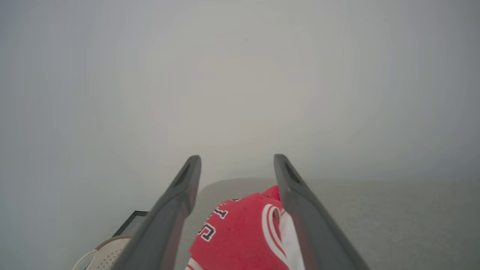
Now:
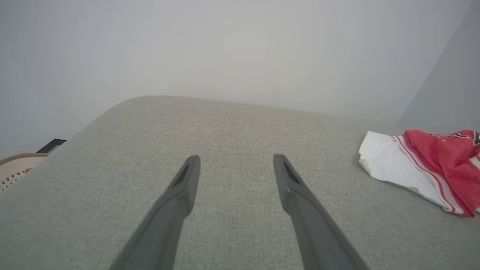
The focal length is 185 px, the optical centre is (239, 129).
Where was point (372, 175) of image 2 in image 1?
out of view
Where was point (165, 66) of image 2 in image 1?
[238, 143]
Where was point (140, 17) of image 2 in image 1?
[217, 107]
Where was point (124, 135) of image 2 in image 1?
hidden
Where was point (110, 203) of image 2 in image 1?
out of view
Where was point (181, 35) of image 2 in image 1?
[252, 117]
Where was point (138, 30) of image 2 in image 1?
[215, 117]
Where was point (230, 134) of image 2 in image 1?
hidden
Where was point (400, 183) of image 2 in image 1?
out of view
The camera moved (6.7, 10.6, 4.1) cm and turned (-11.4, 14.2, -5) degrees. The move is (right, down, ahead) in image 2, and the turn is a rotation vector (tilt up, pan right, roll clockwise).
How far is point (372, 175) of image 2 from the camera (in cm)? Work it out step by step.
Same point in image 1: out of view, so can't triangulate
Estimated depth ≈ 24.5 cm
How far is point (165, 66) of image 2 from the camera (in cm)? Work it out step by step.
Same point in image 1: (238, 143)
Lens distortion: small
Without the rotation = (238, 143) rotated by (11.4, -14.2, 5) degrees = (191, 104)
Parallax in y = 104 − 66 = 38 px
Pixels from centre = 104 − 129 = -25 px
Depth = (focal length × move down − pixels from centre × move ahead) / parallax = (185 × 10.6 − (-25) × 4.1) / 38 = (1961 − (-102.5)) / 38 = 2063.5 / 38 = 54.3 cm
